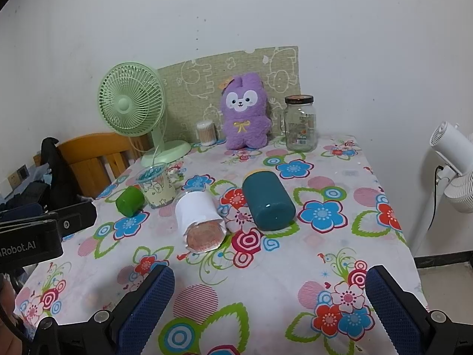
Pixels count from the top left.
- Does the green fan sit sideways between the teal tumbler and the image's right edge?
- No.
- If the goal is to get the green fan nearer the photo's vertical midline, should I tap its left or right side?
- Left.
